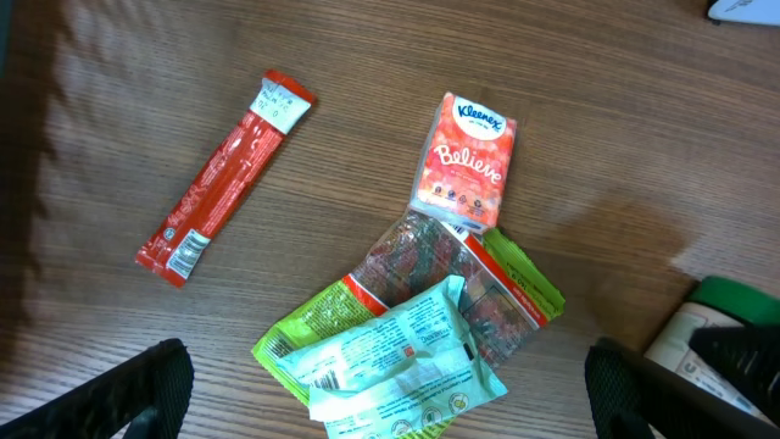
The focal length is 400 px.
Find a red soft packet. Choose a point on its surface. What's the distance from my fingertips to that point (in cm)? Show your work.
Where the fingertips would meet: pixel (386, 360), depth ≈ 9.5 cm
Red soft packet: pixel (172, 250), depth ≈ 25.2 cm
Ahead = object depth - fingertip depth = 25.2 - 9.5 = 15.7 cm
Right of the fingertips ≈ -13.9 cm
Down from the fingertips ≈ -1.5 cm
Distance = √(ahead² + right² + down²) = √(15.7² + (-13.9)² + (-1.5)²) = 21.0 cm
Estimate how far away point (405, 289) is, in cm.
26.1
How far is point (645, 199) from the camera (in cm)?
29.6
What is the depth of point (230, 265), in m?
0.265
